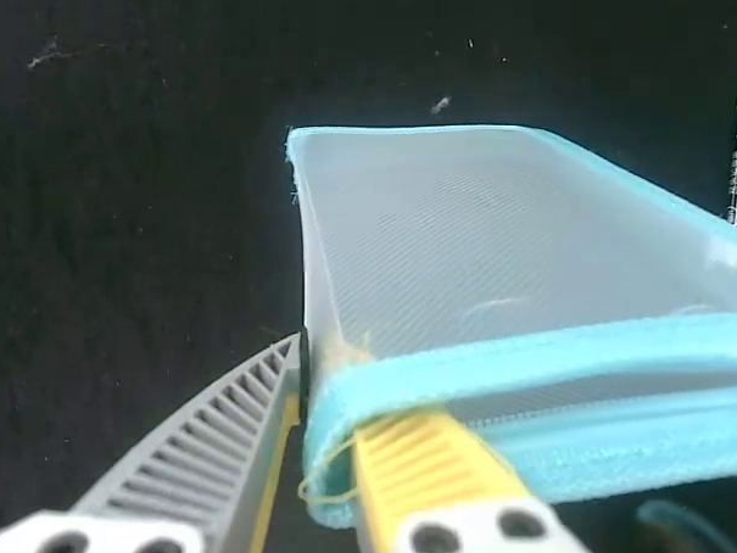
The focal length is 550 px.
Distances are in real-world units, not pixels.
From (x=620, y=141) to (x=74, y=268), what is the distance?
11.57 inches

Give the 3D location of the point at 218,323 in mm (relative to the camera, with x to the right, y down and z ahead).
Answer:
(-77, 24, 286)

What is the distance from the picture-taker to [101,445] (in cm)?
28.3

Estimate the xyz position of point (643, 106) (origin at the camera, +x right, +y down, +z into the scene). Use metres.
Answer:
(0.146, -0.090, 0.294)

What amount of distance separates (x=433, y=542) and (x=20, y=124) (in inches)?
12.60

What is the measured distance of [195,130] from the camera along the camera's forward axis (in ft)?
0.966

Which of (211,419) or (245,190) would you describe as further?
(245,190)

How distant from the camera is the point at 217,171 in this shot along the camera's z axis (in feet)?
0.959

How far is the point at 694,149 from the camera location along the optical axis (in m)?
0.292

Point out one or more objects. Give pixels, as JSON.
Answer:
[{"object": "blue band", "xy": [569, 352]}]

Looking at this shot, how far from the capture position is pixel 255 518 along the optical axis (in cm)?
9.4

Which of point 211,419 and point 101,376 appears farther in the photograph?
point 101,376

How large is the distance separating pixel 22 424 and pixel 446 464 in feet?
0.907

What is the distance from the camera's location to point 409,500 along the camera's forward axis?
83 mm

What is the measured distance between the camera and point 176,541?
72mm

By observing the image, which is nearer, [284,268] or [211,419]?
[211,419]

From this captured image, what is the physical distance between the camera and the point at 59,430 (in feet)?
0.933

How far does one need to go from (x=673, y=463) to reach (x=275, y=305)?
20.7 centimetres
